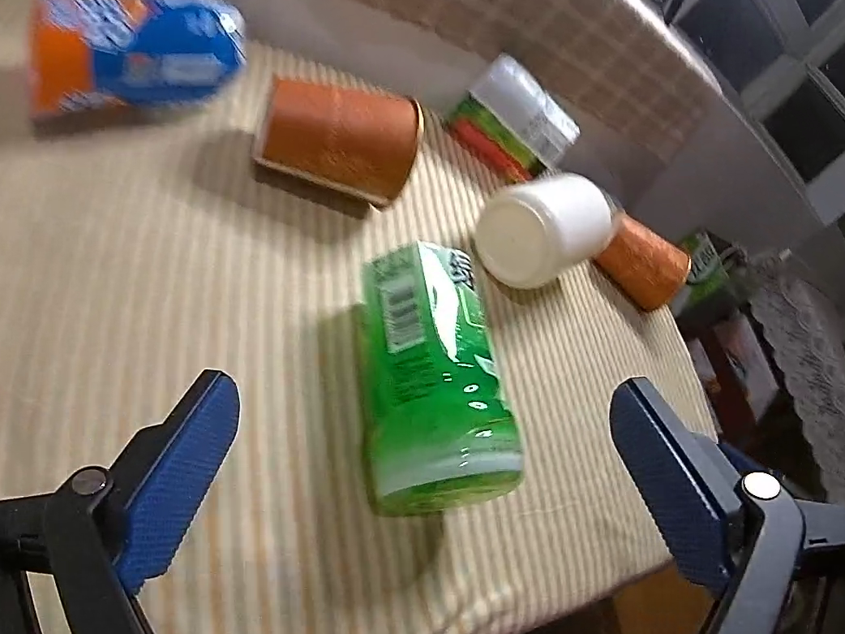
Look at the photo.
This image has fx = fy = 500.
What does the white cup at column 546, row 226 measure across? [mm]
about 66 millimetres
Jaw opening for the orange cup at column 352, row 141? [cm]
about 6 centimetres
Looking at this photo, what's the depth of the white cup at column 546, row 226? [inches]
about 13 inches
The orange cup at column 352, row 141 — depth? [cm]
about 27 centimetres
